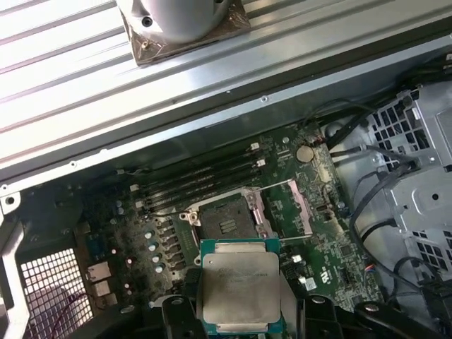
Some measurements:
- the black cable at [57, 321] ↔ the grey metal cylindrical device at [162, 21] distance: 0.329 metres
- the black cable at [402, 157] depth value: 0.298 metres
